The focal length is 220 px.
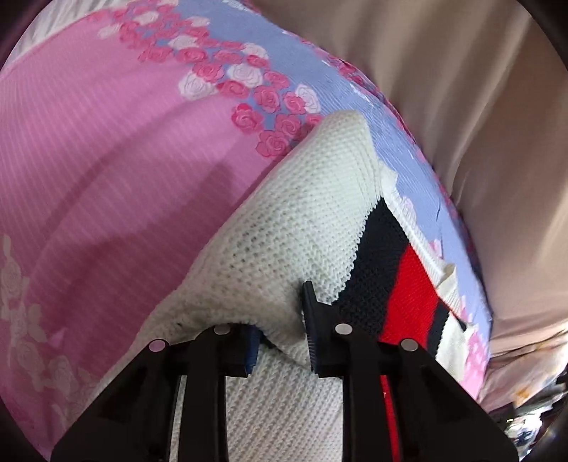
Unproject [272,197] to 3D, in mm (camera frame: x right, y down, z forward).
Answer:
(-6, -16, 100)

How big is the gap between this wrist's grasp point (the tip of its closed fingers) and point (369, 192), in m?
0.09

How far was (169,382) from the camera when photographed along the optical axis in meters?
0.05

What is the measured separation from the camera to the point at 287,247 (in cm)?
9.6

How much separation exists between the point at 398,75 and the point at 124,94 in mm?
484

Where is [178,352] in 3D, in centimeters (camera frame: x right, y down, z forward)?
(-3.7, 4.2, 6.1)

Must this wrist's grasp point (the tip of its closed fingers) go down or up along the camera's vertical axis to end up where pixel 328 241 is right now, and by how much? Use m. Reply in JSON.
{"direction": "up", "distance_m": 0.029}

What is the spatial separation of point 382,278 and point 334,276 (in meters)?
0.05

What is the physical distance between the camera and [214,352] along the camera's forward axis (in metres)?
0.06

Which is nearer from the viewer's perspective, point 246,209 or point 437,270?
point 246,209

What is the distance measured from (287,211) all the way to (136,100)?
0.345 feet

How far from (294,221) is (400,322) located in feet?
0.38

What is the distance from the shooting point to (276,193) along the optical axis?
4.00 inches

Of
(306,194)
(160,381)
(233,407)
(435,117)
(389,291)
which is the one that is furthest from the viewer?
(435,117)

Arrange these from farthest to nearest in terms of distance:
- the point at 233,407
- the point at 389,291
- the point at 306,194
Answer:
the point at 389,291 → the point at 306,194 → the point at 233,407

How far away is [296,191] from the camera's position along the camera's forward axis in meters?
0.11

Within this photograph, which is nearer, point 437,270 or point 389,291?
point 389,291

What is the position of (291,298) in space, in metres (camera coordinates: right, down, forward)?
(0.003, 0.029, 0.092)

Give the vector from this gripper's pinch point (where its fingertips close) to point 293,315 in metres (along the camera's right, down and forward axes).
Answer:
(0.004, 0.001, -0.042)

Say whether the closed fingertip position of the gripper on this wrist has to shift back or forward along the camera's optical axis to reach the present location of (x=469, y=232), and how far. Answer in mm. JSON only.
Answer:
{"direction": "forward", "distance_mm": 228}

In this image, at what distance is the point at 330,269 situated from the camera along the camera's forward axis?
4.36 inches

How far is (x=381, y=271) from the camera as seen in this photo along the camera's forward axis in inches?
5.30

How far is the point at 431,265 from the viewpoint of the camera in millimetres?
189

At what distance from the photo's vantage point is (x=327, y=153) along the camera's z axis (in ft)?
0.40

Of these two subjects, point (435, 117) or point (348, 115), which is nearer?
point (348, 115)

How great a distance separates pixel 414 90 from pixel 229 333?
1.723 feet
